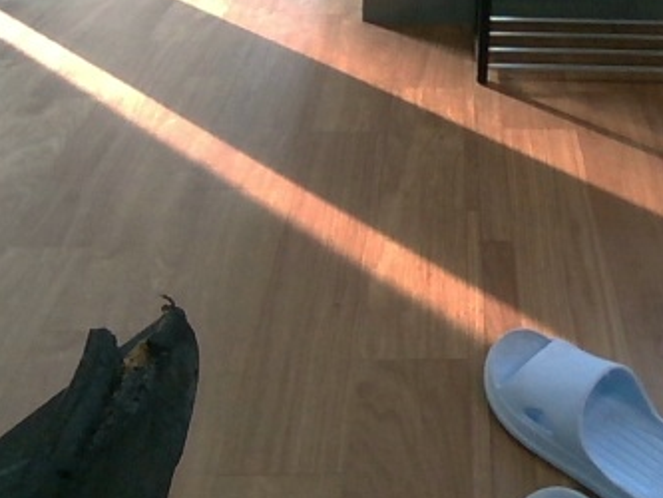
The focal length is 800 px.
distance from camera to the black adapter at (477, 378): no black adapter in this image
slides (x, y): (602, 429)
